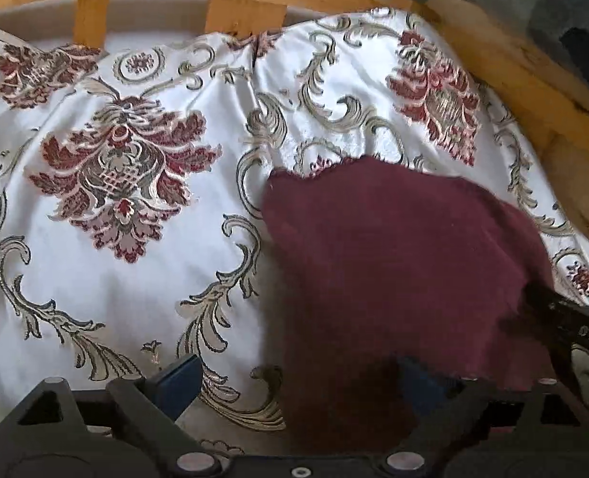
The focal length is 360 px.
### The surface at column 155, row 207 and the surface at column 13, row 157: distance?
approx. 168 millimeters

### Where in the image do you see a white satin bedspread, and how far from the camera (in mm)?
column 73, row 249, 237 millimeters

